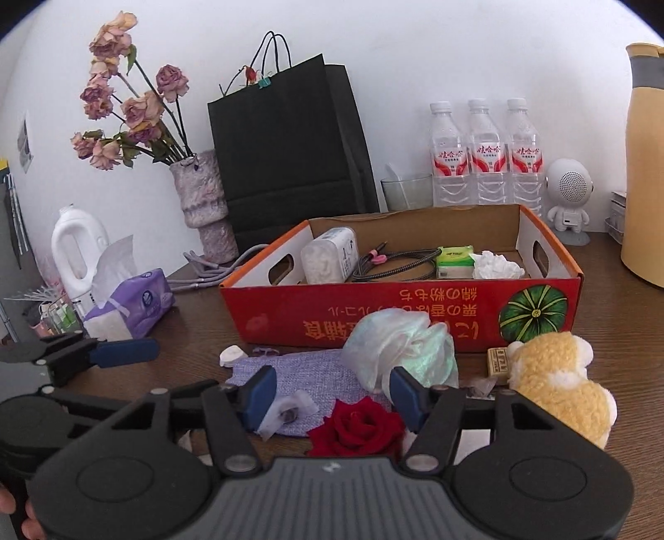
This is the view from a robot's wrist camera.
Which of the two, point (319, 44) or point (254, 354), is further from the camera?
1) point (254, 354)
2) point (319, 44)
2) point (319, 44)
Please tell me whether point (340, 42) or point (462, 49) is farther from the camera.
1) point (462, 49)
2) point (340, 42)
2) point (340, 42)
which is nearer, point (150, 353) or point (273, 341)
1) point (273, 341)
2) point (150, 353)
2) point (150, 353)
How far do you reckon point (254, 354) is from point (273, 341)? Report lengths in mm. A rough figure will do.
25 millimetres
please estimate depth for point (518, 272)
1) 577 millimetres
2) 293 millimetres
2) 293 millimetres
